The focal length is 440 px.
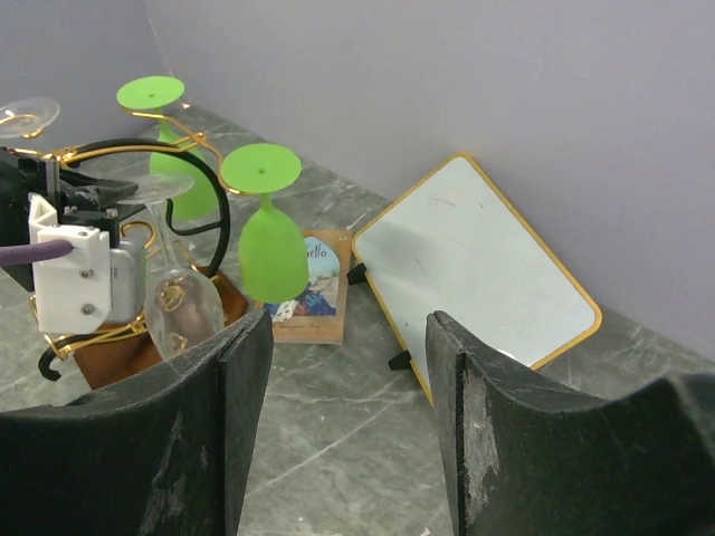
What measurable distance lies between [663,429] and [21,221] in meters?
0.298

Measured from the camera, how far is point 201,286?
1.329ft

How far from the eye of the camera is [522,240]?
51.8 cm

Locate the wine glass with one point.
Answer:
(184, 307)

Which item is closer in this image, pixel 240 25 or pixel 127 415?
pixel 127 415

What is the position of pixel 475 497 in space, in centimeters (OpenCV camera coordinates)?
(2.3, 4.8, 9.0)

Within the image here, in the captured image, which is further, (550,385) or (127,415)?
(550,385)

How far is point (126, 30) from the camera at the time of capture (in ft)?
2.634

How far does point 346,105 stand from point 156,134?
0.447 m

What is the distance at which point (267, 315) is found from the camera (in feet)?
0.456

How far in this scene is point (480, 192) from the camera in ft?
1.864

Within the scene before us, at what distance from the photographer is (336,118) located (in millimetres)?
711

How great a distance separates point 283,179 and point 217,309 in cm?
13.8

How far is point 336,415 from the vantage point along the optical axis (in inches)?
20.72

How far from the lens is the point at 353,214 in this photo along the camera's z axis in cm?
73.3

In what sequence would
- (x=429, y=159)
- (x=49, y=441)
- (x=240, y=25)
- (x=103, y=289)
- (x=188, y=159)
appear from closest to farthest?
1. (x=49, y=441)
2. (x=103, y=289)
3. (x=188, y=159)
4. (x=429, y=159)
5. (x=240, y=25)

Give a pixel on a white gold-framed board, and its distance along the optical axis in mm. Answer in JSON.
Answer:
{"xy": [480, 279], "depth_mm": 529}

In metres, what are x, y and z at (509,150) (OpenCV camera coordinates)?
(0.183, -0.145, 0.555)

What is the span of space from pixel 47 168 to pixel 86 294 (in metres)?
0.077
